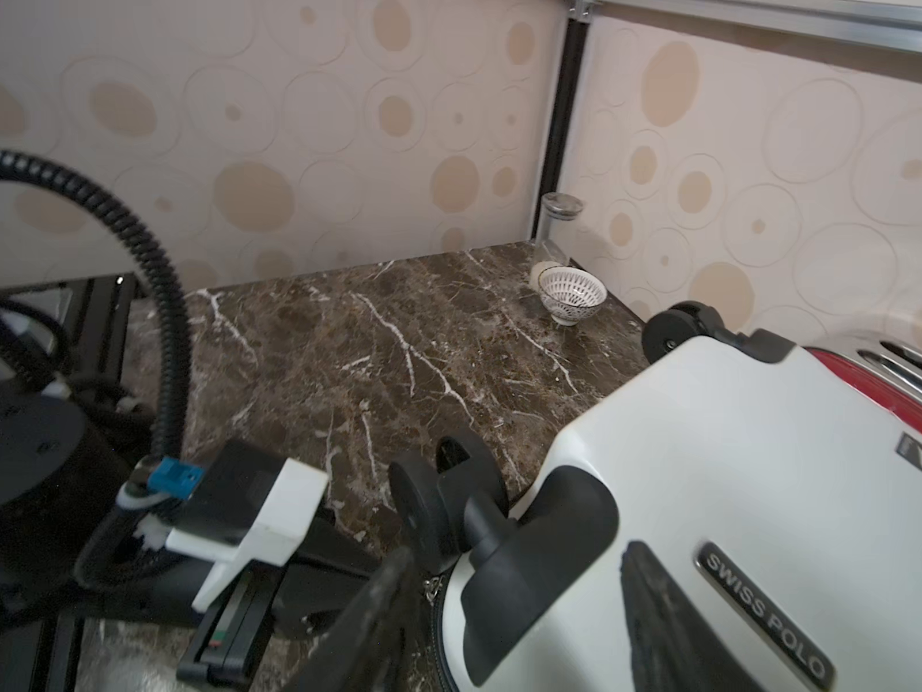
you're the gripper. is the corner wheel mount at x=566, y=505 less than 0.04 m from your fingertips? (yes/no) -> no
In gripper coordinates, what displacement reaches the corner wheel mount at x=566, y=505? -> 0.020 m right, then 0.048 m down, then 0.061 m forward
